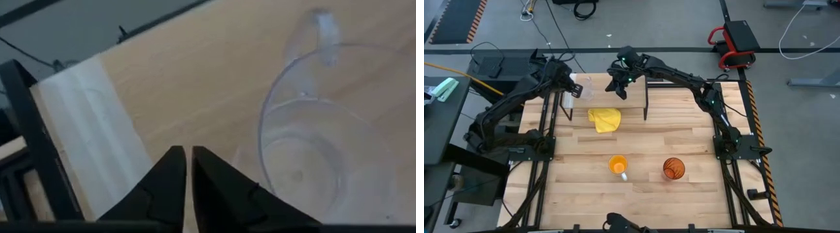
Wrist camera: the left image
left/right shift for the whitish strip at pixel [94, 121]: 53 mm left
